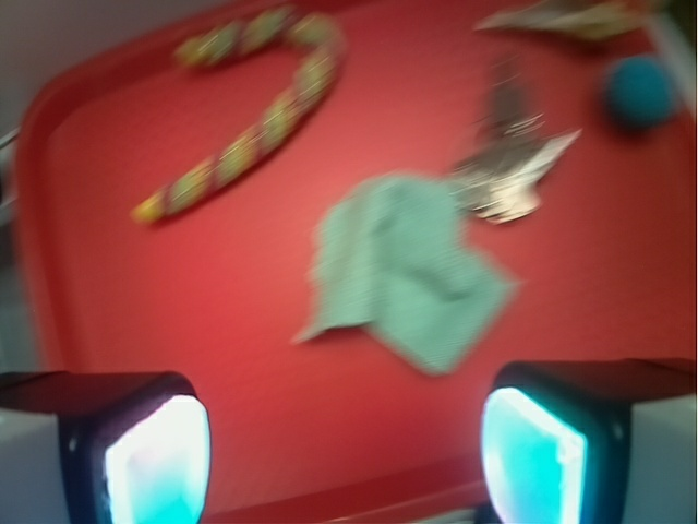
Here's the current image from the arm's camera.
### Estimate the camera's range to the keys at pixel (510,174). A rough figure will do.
about 19 centimeters

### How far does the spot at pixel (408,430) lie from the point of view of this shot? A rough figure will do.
about 19 centimeters

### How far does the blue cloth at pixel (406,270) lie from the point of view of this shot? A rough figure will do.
about 19 centimeters

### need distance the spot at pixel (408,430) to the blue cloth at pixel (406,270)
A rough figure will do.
about 9 centimeters

